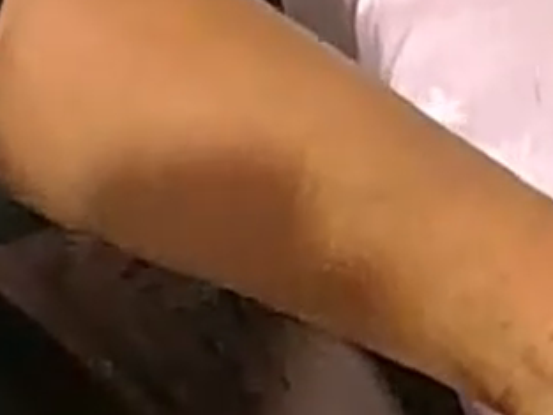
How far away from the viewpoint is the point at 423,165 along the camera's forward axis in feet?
0.900

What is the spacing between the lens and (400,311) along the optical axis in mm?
262

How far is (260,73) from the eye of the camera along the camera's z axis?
297mm

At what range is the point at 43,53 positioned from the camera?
307 millimetres

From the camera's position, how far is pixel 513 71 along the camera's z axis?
1.341ft

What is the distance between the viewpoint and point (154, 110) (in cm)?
30.0

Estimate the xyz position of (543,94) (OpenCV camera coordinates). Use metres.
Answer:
(0.087, -0.037, 0.403)

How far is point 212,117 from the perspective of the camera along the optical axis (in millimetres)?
294

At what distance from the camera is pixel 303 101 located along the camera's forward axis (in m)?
0.291

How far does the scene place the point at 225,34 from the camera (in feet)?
0.998

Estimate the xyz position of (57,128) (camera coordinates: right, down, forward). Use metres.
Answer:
(-0.051, -0.019, 0.311)

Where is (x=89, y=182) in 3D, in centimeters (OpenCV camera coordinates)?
(-4.5, -0.6, 31.6)

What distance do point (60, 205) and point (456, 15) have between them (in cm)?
16.4
